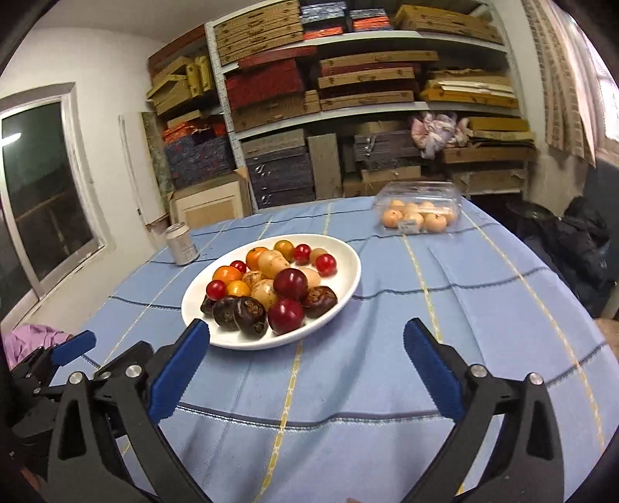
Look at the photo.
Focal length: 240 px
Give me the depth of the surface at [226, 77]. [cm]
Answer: In camera coordinates, the surface at [226, 77] has a depth of 111.6 centimeters.
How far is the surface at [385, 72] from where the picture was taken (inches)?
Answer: The surface at [385, 72] is at a depth of 37.0 inches.
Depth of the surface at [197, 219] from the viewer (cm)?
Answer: The surface at [197, 219] is at a depth of 146.1 centimeters.
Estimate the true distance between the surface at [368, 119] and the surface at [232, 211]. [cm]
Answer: The straight-line distance between the surface at [368, 119] and the surface at [232, 211] is 99.0 centimeters.
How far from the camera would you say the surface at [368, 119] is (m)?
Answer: From the viewpoint of this photo, the surface at [368, 119] is 1.208 meters away.
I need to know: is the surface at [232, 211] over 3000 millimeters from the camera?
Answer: no
